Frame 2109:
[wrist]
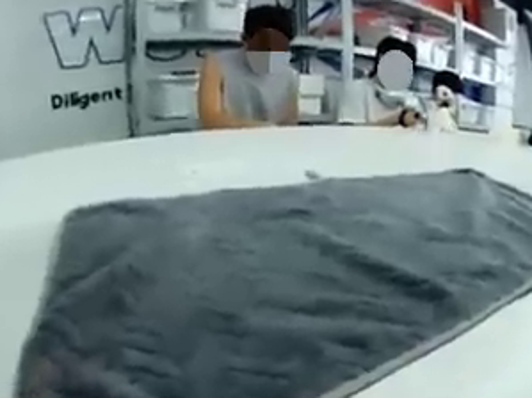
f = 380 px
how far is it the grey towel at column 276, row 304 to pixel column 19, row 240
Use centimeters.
~30.7 cm.

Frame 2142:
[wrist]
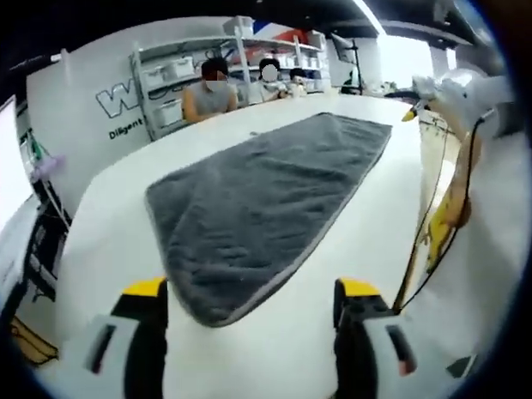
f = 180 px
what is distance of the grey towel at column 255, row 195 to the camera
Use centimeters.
~25.0 cm.

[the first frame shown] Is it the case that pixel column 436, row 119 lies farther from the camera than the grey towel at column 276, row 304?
Yes.

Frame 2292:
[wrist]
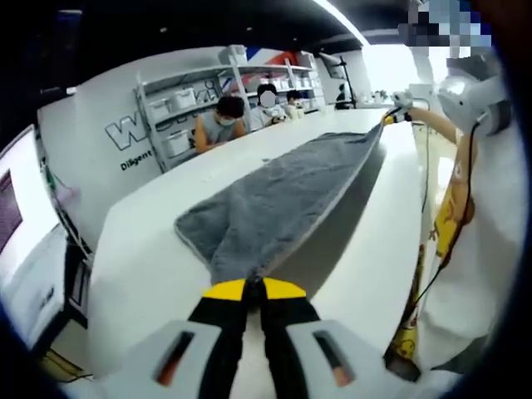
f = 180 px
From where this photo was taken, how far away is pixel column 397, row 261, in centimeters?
~14.3 cm.

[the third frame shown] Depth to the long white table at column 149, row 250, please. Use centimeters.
~30.3 cm.

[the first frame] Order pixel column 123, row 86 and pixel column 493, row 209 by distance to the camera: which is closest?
Pixel column 493, row 209.

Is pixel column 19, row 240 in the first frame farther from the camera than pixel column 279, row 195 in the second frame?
Yes.

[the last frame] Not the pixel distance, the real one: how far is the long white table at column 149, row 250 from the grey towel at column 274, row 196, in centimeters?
~28.0 cm.

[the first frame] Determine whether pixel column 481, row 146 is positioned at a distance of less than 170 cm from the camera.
Yes.

